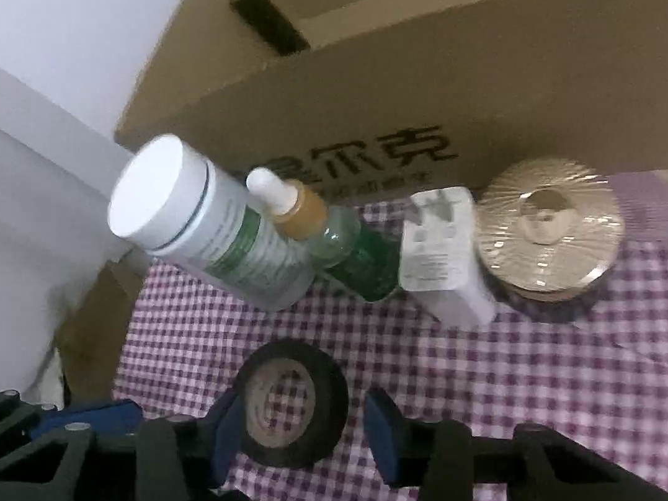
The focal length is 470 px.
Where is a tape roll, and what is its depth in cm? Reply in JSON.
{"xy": [296, 448], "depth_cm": 21.9}
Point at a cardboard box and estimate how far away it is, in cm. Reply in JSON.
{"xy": [486, 17], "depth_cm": 11.6}
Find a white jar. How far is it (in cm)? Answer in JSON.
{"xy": [172, 201], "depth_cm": 19.2}
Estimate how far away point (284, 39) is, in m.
0.31
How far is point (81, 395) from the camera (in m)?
0.92
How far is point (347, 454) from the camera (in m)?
0.22
